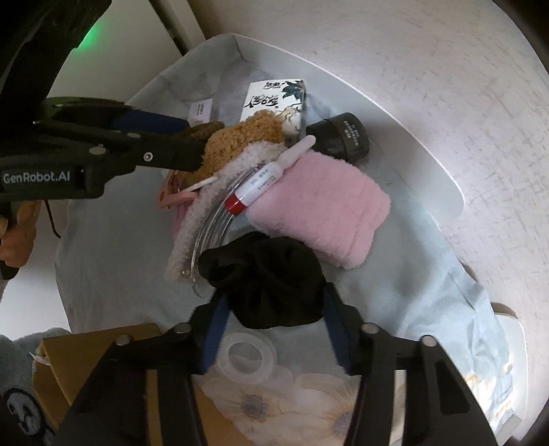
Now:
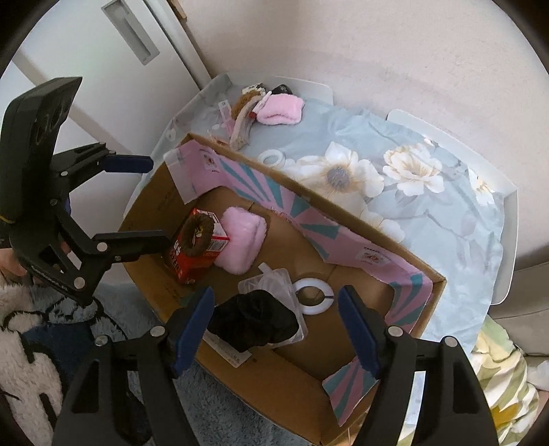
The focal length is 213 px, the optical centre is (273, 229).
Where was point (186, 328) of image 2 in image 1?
on the gripper
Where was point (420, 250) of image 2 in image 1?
out of view
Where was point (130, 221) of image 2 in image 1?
moved
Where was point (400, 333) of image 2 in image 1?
on the gripper
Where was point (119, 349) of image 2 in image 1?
on the gripper
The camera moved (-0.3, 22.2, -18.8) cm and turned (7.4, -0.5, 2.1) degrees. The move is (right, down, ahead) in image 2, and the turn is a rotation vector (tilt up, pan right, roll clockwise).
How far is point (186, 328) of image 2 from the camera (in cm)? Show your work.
Same point in image 1: it moves with the camera, so can't triangulate
Depth ~ 7.4 cm
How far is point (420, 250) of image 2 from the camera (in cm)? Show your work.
Same point in image 1: out of view, so can't triangulate
Depth ~ 22.1 cm
